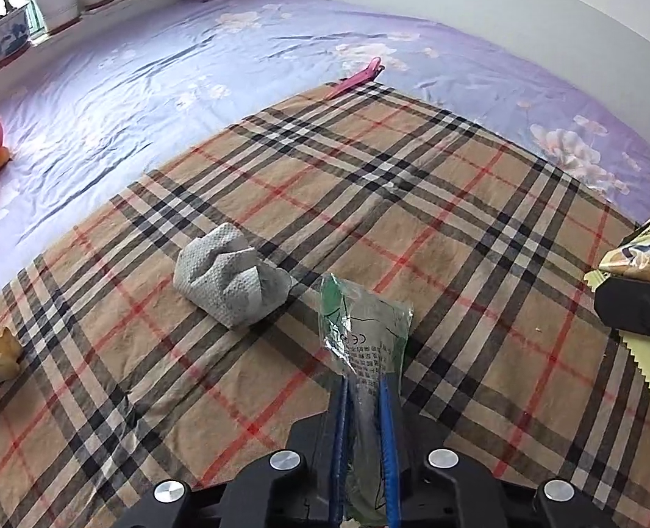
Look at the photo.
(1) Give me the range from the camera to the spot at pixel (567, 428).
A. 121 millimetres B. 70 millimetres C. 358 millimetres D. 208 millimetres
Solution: A
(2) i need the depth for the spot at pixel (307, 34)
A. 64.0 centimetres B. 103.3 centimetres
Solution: B
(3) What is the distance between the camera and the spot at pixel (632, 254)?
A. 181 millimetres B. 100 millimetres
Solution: B
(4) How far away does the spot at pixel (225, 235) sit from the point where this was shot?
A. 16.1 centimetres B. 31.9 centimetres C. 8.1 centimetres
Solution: A
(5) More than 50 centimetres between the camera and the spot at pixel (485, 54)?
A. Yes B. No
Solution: A
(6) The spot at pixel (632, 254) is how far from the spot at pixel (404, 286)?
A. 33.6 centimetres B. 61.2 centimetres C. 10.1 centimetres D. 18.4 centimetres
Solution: C
